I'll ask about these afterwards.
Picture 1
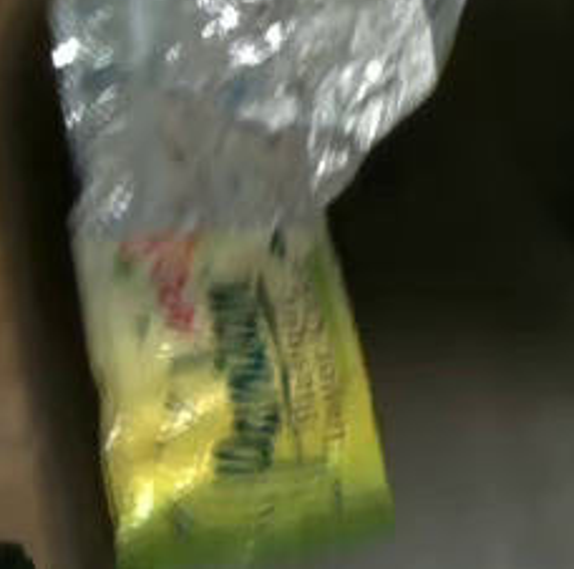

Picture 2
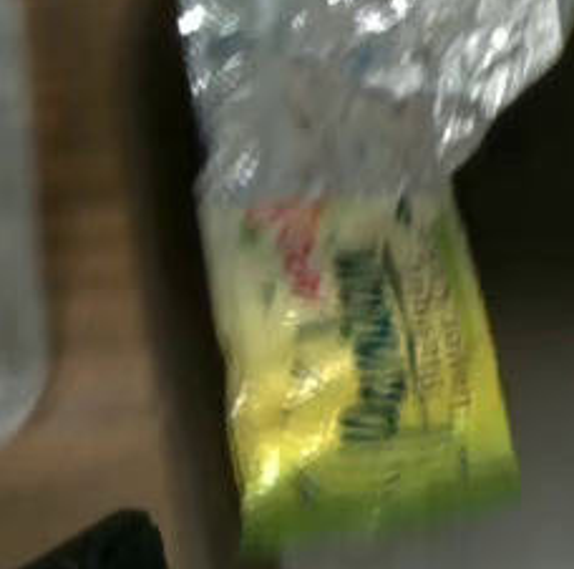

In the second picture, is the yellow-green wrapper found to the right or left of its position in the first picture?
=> Right
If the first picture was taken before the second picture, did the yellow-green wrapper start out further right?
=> No
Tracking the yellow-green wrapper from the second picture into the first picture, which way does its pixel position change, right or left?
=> Left
